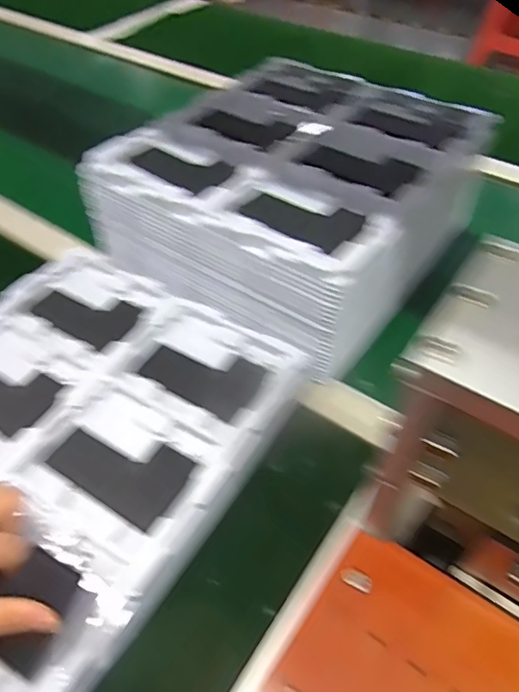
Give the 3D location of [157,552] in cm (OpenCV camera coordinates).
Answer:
(-6.6, 13.3, 33.4)

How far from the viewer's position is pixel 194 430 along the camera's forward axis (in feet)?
1.322

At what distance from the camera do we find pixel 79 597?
0.308 meters

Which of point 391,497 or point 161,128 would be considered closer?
point 391,497

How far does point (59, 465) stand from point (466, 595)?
28.4 cm

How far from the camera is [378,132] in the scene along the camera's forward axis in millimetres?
518

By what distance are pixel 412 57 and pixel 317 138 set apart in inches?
23.96

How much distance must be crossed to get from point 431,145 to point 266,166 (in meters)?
0.162

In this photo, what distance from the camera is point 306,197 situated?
17.85 inches

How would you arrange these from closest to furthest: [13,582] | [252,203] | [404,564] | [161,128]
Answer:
[404,564]
[13,582]
[252,203]
[161,128]

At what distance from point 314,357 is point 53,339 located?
231 millimetres

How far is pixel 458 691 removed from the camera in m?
0.222

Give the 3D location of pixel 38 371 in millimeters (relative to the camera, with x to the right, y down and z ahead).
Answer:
(-189, 22, 441)

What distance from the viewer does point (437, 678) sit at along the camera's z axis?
226 mm

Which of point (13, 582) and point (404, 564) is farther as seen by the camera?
point (13, 582)

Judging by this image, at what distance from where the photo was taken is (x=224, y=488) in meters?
0.367

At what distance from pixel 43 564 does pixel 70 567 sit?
15 mm

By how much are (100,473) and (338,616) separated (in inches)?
8.08

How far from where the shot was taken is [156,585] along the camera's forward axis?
1.094 feet

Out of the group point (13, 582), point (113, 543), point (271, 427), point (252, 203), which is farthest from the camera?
point (252, 203)

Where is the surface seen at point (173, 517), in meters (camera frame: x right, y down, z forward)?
(-0.059, 0.116, 0.351)

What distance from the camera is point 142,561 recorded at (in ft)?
1.085
